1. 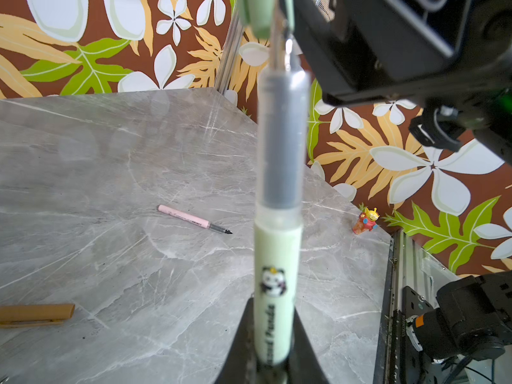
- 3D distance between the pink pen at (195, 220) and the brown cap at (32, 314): 19.2 cm.
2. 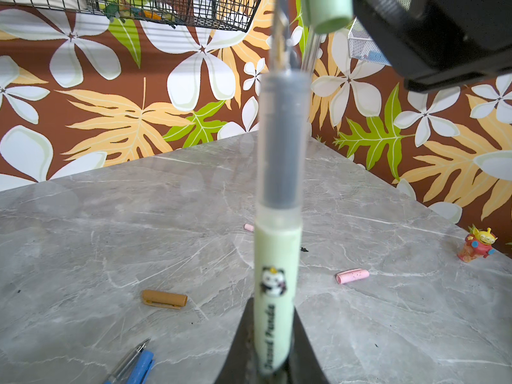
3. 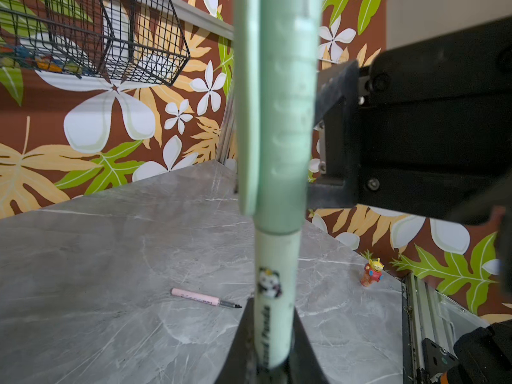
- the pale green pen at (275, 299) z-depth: 5.8 cm.
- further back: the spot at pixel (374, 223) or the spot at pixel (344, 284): The spot at pixel (374, 223).
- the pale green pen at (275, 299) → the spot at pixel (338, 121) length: 7.7 cm.
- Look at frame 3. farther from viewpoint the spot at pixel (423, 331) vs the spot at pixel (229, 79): The spot at pixel (229, 79).
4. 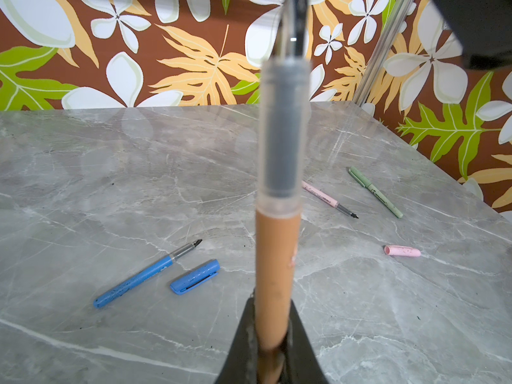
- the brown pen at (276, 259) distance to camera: 5.7 cm.
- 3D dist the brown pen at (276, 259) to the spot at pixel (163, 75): 54.1 cm.
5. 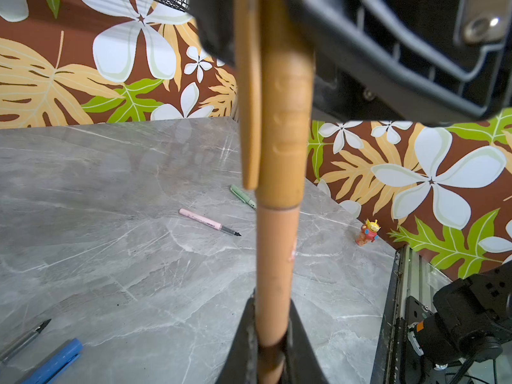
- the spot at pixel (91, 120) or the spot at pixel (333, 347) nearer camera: The spot at pixel (333, 347).
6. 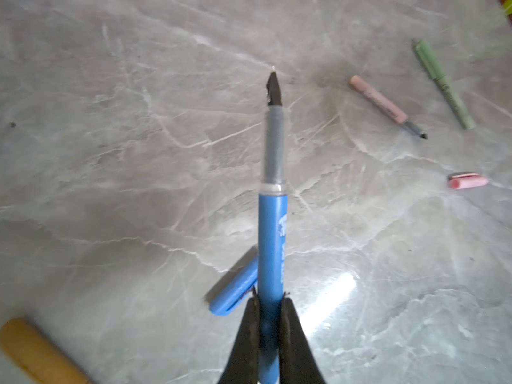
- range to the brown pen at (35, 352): 14.2 cm.
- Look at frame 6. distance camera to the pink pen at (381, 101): 25.0 cm.
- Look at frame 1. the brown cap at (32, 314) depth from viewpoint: 21.9 cm.
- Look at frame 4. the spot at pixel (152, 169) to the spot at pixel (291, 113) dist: 38.4 cm.
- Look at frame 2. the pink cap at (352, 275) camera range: 34.8 cm.
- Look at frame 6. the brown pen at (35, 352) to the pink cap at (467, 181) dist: 44.0 cm.
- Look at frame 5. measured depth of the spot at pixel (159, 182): 45.4 cm.
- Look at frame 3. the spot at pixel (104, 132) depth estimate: 47.8 cm.
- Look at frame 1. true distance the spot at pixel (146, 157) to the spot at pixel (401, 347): 54.7 cm.
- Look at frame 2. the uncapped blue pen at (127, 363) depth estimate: 25.0 cm.
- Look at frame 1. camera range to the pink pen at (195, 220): 35.9 cm.
